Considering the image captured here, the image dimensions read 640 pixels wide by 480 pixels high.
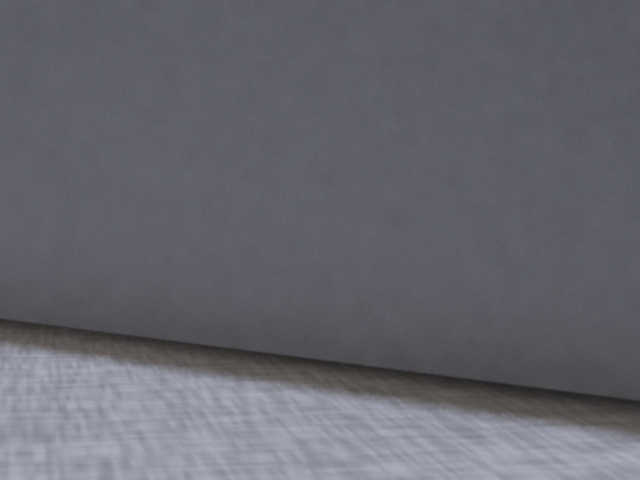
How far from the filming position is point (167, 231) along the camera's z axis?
1.104 feet

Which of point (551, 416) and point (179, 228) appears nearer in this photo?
point (551, 416)

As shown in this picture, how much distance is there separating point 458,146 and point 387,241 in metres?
0.03

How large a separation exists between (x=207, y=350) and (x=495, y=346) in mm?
84

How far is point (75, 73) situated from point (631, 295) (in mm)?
163

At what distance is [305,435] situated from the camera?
0.789 feet

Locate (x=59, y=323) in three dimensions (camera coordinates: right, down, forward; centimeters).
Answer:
(-7.1, 2.3, 36.0)

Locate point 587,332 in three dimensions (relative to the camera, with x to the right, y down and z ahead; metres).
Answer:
(0.055, 0.019, 0.273)

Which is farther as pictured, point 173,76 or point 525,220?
point 173,76

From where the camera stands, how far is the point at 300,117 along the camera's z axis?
0.31m

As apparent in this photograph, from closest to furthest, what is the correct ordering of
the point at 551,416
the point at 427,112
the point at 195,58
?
the point at 551,416 → the point at 427,112 → the point at 195,58

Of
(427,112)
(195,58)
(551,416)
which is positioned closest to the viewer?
(551,416)

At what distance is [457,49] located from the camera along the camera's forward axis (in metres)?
0.29

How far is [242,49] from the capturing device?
1.049ft

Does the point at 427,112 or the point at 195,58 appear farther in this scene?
the point at 195,58

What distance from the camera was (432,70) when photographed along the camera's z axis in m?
0.29

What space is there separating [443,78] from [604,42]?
3.8cm

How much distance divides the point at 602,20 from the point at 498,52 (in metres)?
0.02

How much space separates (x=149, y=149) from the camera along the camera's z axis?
13.33 inches

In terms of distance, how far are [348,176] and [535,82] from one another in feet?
0.17

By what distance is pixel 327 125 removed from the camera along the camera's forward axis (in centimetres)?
30.7

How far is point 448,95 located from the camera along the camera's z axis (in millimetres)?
288

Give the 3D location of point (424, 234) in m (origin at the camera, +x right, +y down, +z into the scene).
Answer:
(0.023, -0.001, 0.294)
